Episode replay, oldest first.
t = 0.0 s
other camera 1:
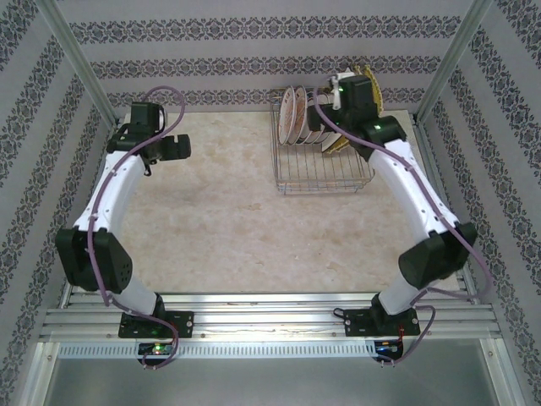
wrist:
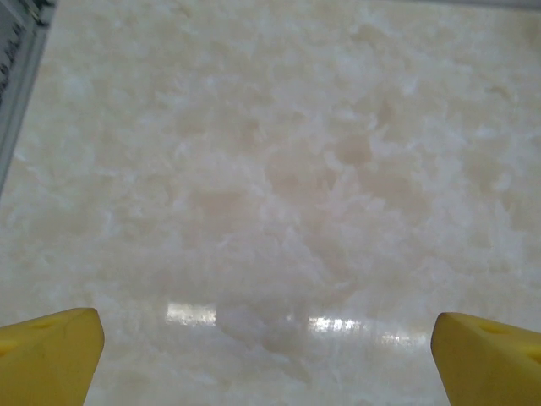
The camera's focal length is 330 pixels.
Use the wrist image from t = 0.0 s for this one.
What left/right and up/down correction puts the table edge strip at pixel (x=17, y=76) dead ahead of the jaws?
0.286 m to the left, 0.040 m up

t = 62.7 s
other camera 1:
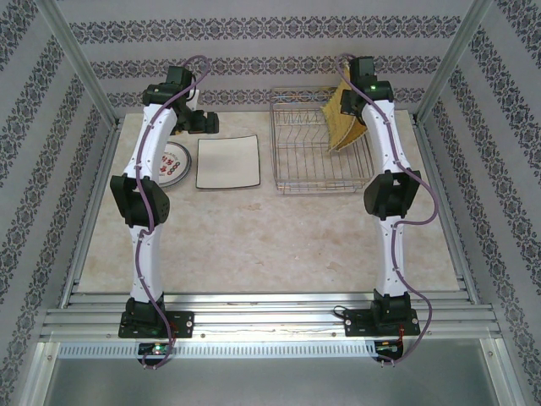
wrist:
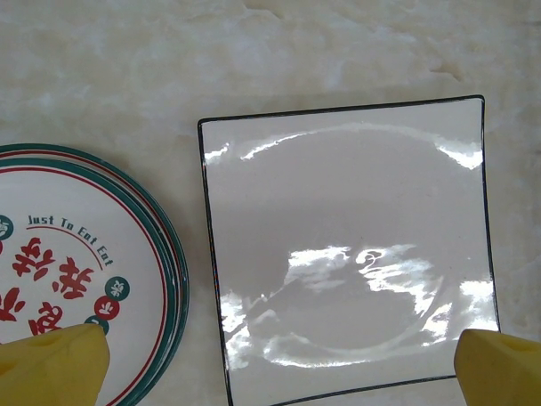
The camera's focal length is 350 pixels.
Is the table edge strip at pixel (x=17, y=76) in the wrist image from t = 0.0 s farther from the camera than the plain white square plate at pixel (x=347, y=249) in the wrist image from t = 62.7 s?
Yes

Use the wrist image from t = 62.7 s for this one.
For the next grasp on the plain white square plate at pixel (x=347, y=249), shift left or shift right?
Right

